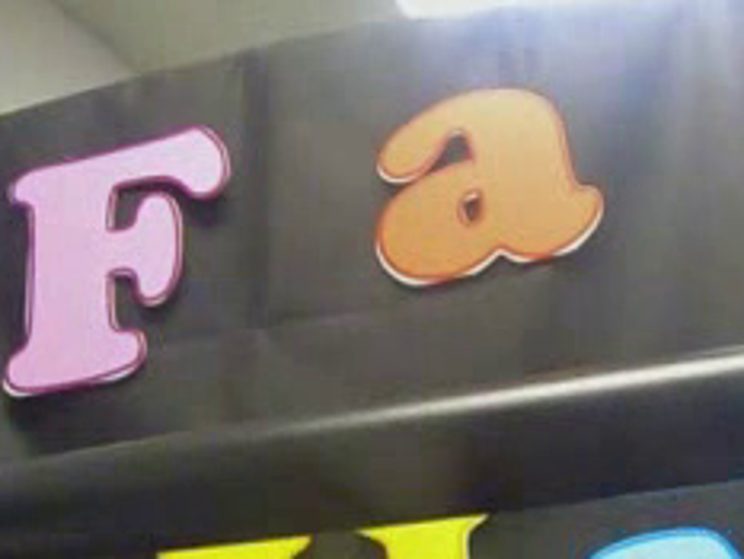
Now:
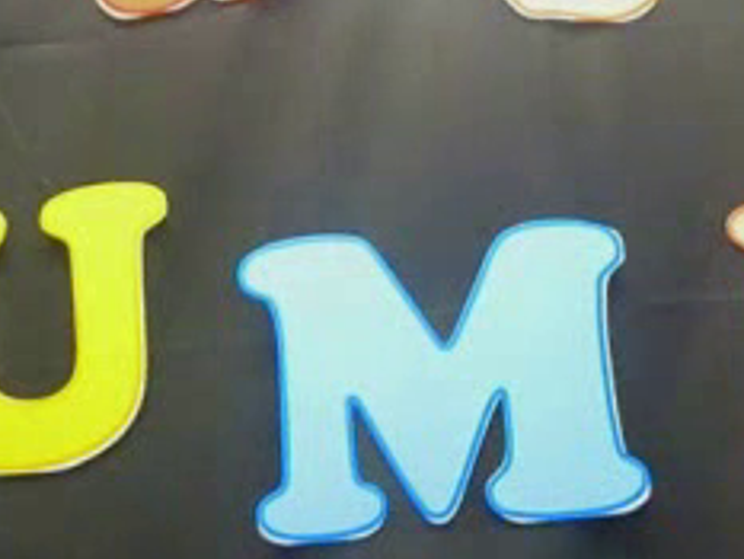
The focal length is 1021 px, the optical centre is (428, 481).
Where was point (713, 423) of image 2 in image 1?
out of view
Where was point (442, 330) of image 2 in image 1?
out of view
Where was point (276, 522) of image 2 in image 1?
out of view
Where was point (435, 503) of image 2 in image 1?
out of view
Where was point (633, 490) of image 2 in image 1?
out of view
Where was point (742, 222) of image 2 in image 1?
out of view
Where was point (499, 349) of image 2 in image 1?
out of view
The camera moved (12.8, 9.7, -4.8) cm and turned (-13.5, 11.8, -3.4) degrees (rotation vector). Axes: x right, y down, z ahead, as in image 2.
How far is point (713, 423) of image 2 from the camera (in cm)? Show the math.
In image 1: out of view, so can't triangulate
Depth ≈ 92.5 cm
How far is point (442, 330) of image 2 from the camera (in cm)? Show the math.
In image 1: out of view, so can't triangulate
Depth ≈ 91.3 cm
